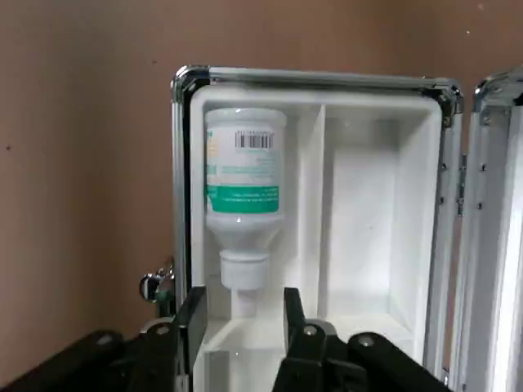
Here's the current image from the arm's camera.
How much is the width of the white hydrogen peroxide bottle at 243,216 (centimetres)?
It measures about 4.1 centimetres.
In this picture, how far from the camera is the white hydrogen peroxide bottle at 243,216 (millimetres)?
The depth is 166 millimetres.
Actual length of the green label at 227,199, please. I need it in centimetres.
My estimate is 3.6 centimetres.
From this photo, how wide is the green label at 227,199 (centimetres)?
About 1.4 centimetres, judging by the image.
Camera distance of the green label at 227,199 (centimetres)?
The green label at 227,199 sits about 16.6 centimetres away.
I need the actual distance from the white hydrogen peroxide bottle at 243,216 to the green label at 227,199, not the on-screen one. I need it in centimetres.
The distance is about 1.2 centimetres.
